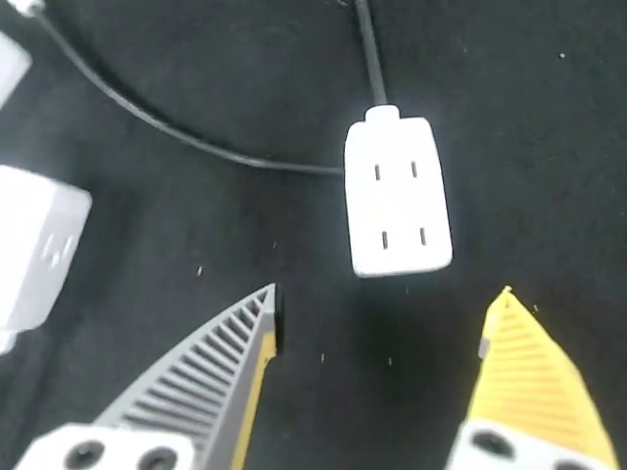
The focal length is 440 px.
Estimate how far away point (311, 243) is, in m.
0.16
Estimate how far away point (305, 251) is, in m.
0.16
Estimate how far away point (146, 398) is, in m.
0.09
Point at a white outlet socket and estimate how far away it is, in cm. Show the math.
Pixel: (397, 200)
Endpoints: (346, 194), (443, 184)
Span in the image = √((443 − 346)² + (194 − 184)²) = 98 px
Real span ≈ 3.1 cm
Depth = focal length × real span / span in the image = 440 × 3.1 / 98 = 13.9 cm
